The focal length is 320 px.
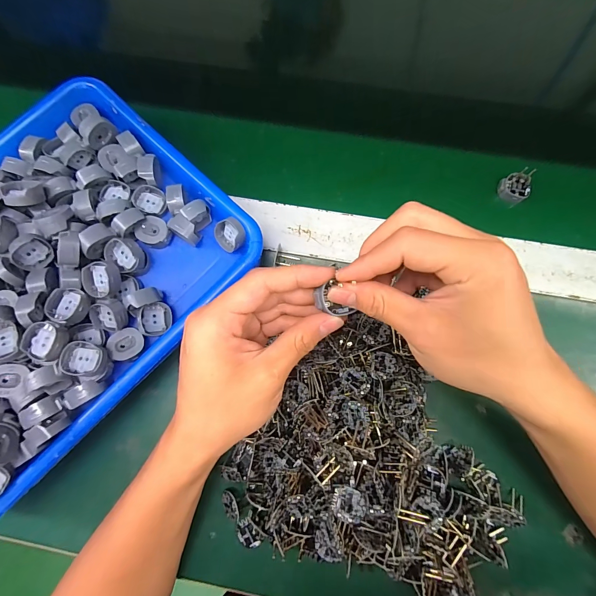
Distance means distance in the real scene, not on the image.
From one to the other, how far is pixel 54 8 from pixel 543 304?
127.2 cm

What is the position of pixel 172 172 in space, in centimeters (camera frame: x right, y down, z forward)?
(-11.7, -11.7, 30.0)

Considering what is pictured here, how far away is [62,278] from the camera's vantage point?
0.26 meters

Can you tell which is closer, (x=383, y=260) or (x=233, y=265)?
(x=383, y=260)

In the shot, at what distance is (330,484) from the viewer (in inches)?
9.61

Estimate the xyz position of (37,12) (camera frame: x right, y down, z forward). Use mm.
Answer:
(-646, -708, 799)

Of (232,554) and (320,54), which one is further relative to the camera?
(320,54)

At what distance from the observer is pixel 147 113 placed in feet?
1.17

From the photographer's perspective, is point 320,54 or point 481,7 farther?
point 320,54

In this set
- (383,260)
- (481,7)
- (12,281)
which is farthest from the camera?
(481,7)

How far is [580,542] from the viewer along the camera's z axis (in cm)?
26.6

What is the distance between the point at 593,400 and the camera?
18.1 cm

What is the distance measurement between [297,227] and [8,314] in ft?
0.80

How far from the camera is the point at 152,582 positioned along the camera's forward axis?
0.22 m

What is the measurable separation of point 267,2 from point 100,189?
0.78 m

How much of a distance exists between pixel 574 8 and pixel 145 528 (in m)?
1.01

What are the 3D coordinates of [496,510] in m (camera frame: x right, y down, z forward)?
(0.160, 0.171, 0.260)

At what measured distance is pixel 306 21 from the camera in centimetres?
80.6

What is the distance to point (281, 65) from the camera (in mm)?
887

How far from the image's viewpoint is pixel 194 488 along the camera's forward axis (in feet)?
0.68

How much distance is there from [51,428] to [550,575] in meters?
0.41

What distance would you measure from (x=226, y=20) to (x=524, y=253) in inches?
36.94

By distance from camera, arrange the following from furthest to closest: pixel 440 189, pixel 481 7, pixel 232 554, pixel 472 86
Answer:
pixel 472 86 > pixel 481 7 > pixel 440 189 > pixel 232 554
